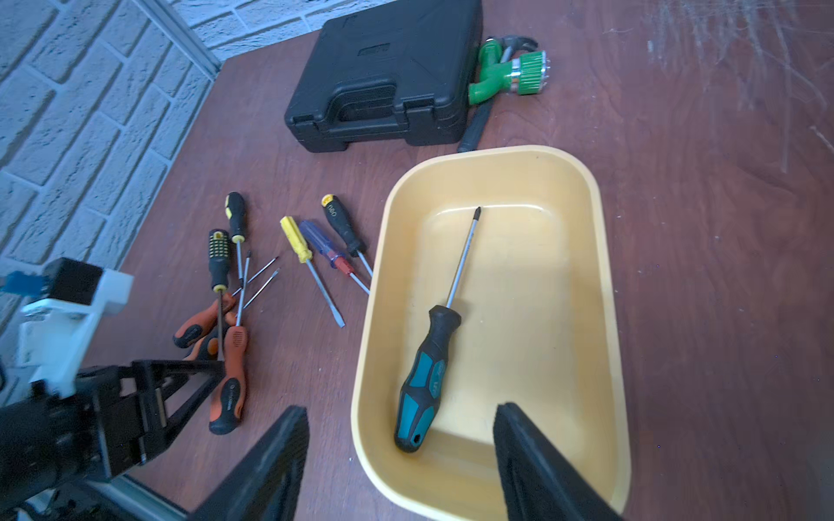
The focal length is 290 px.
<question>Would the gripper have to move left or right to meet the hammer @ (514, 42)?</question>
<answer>Right.</answer>
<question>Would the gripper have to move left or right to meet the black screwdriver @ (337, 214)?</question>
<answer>Left.</answer>
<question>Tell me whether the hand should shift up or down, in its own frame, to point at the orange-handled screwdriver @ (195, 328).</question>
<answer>Down.</answer>
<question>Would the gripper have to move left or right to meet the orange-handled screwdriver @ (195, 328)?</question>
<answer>Left.</answer>
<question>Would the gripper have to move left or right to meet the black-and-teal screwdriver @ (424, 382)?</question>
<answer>Right.</answer>
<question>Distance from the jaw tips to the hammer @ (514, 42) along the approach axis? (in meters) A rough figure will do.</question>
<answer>0.38 meters.</answer>
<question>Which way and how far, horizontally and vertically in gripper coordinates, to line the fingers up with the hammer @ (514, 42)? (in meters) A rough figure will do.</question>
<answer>Right: 0.14 meters, then up: 0.15 meters.</answer>
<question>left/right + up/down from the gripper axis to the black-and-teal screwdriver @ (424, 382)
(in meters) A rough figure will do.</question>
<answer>Right: 0.01 meters, then down: 0.10 meters.</answer>
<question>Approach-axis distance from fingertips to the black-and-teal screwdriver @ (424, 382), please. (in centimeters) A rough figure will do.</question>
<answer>10 centimeters.</answer>
